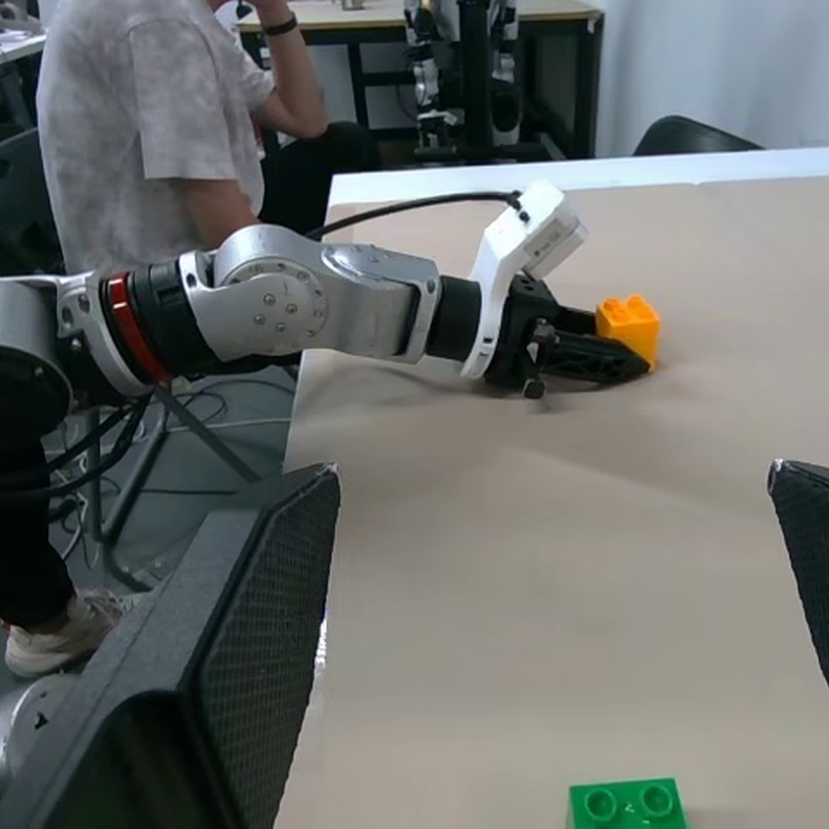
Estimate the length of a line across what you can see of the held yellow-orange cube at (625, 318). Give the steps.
Real size ≈ 4.2 cm
Opposite edges: (601, 302), (658, 341)
Apparent size = √((658 − 601)² + (341 − 302)²) = 69 px
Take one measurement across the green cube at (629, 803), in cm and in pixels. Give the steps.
Real size ≈ 3.2 cm
Opposite edges: (569, 803), (681, 803)
Apparent size = 681 − 569 = 112 px
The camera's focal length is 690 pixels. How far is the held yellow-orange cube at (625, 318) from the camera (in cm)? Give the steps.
Depth = focal length × real size ÷ apparent size = 690 × 4.2 ÷ 69 = 42.0 cm
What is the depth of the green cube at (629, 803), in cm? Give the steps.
Depth = focal length × real size ÷ apparent size = 690 × 3.2 ÷ 112 = 19.7 cm
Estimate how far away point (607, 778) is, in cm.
22.7
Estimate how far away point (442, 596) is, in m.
0.294
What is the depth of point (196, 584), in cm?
6.7
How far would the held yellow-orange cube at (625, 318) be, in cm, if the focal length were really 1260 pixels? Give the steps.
Depth = focal length × real size ÷ apparent size = 1260 × 4.2 ÷ 69 = 76.7 cm
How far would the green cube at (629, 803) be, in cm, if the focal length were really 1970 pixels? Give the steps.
Depth = focal length × real size ÷ apparent size = 1970 × 3.2 ÷ 112 = 56.3 cm
